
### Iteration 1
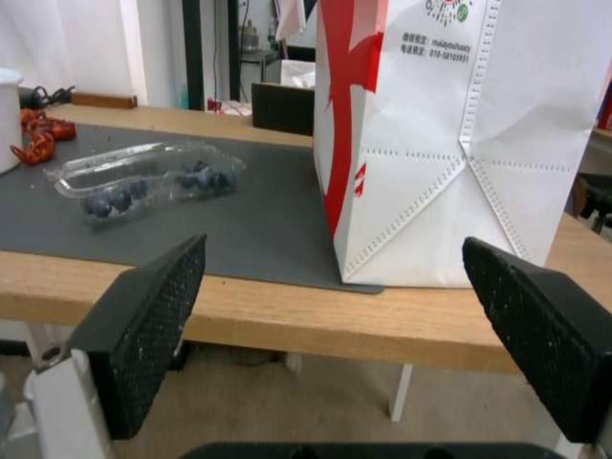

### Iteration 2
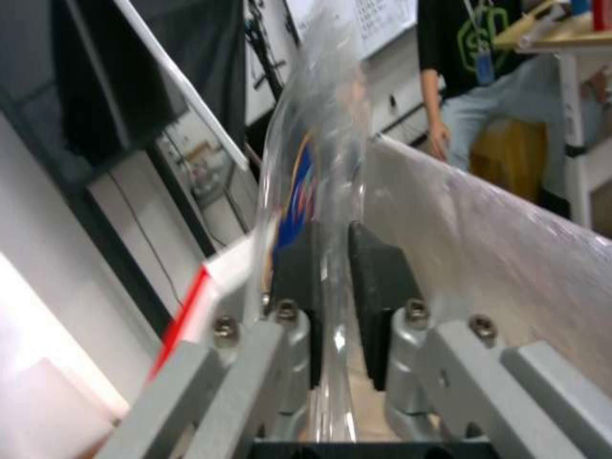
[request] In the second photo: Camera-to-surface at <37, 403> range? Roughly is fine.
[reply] 0.67m
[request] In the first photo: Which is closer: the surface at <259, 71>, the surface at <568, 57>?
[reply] the surface at <568, 57>
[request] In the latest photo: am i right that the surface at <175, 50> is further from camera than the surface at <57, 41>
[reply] yes
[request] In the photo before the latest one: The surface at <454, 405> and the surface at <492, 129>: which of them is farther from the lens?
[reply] the surface at <454, 405>
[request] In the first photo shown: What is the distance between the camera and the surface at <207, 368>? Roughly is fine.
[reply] 1.18m
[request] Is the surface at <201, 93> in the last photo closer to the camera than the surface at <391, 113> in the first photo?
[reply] no
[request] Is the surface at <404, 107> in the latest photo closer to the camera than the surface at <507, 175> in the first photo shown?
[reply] no
